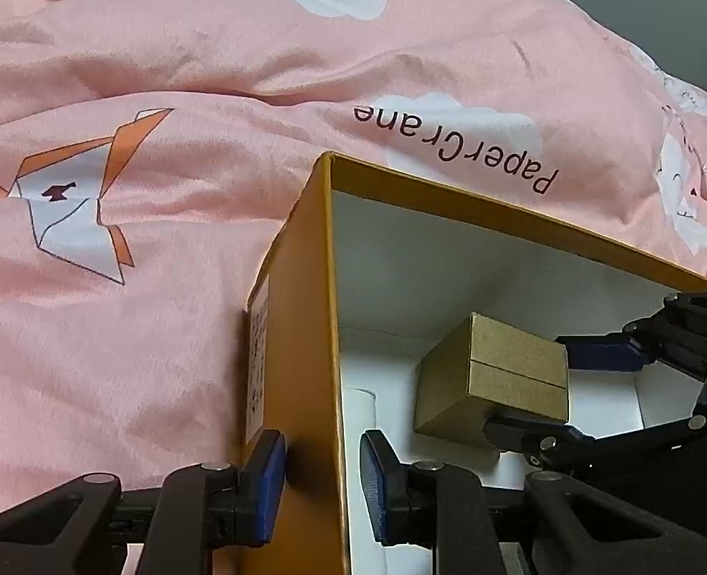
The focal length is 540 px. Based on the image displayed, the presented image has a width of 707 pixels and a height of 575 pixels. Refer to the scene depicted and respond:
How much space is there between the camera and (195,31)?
0.31 m

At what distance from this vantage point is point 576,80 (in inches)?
16.79

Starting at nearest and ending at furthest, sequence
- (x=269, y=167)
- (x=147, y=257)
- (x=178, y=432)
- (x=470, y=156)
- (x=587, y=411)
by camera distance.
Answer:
(x=178, y=432)
(x=147, y=257)
(x=269, y=167)
(x=587, y=411)
(x=470, y=156)

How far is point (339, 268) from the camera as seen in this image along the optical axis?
0.790ft

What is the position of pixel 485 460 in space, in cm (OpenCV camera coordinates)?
(7.2, 9.3, 27.4)

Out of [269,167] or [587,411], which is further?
[587,411]

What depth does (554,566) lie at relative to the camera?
0.07m

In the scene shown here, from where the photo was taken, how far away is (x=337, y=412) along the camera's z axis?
129 millimetres

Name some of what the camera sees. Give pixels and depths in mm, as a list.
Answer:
- small gold box (493, 382): 231 mm
- pink bed cover (32, 123): 253 mm

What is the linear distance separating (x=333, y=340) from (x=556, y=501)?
0.242ft

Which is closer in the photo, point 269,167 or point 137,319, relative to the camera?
point 137,319

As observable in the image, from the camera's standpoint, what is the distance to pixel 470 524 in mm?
80

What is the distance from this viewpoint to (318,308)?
0.15 meters

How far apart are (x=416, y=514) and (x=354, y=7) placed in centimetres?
44.4

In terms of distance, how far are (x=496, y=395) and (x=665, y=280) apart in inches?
5.07

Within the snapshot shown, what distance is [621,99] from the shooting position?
44.1 cm

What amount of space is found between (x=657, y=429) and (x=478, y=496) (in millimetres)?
118

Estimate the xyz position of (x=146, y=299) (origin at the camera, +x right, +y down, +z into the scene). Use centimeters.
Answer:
(-9.5, 0.5, 23.3)
